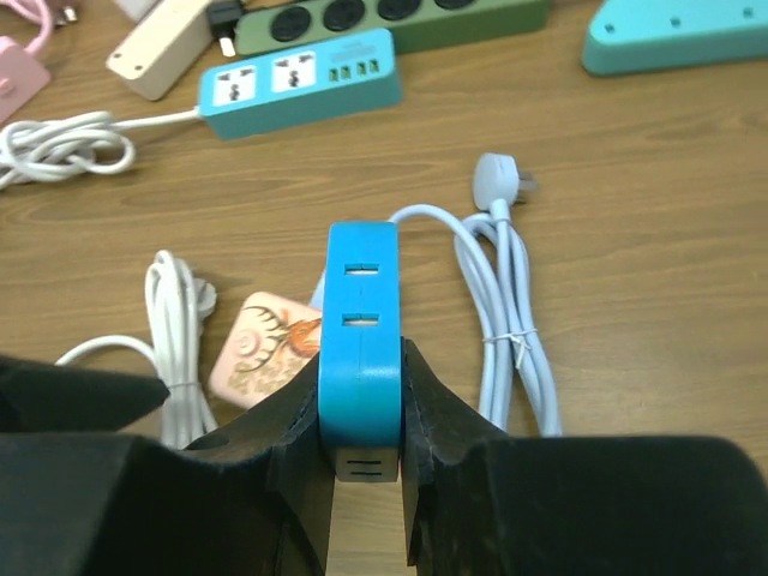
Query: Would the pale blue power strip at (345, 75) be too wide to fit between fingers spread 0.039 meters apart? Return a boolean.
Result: true
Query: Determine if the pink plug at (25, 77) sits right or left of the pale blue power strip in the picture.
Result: left
